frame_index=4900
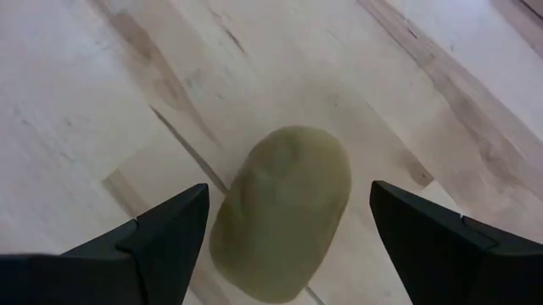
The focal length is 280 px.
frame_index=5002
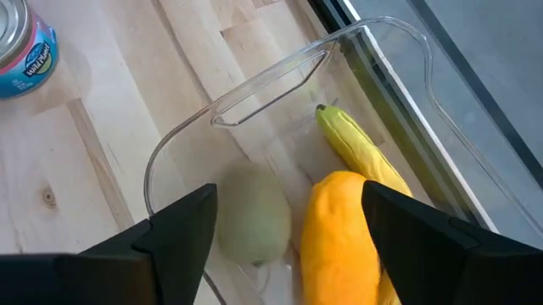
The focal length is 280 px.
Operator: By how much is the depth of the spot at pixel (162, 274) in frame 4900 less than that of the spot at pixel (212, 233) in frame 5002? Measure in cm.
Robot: 3 centimetres.
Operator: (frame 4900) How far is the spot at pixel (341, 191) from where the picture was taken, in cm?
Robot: 11 centimetres.
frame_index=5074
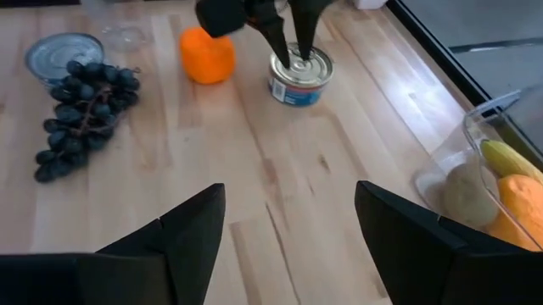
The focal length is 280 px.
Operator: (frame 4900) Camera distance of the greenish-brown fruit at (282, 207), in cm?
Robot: 10 centimetres.
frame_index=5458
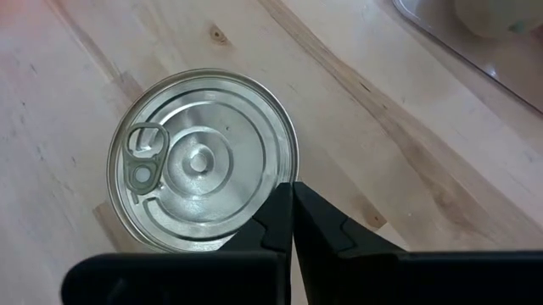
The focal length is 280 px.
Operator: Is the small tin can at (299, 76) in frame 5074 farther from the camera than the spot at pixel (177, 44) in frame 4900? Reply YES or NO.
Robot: YES.
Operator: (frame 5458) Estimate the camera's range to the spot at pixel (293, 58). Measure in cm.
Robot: 17 centimetres.
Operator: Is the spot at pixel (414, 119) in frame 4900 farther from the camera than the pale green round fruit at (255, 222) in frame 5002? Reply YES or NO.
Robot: NO.
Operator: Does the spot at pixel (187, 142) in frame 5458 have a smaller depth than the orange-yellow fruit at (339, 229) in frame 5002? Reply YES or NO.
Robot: YES.
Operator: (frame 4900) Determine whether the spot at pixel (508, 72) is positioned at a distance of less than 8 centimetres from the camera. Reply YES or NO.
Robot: NO.
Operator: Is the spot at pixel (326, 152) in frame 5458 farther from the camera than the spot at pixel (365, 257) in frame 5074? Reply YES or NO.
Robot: NO.
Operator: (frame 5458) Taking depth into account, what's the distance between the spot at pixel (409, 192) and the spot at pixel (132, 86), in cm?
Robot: 18 centimetres.
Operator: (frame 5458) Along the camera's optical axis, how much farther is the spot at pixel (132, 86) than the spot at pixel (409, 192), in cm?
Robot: 3 centimetres.
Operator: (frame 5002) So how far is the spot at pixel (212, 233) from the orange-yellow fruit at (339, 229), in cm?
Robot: 10 centimetres.
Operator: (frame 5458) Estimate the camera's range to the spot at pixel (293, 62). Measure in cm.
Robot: 17 centimetres.
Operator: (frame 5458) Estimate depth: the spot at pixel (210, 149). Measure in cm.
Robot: 13 centimetres.
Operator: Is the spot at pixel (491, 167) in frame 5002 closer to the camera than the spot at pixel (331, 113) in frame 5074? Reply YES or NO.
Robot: YES.
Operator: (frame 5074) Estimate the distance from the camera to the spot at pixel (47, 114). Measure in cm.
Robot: 32 centimetres.
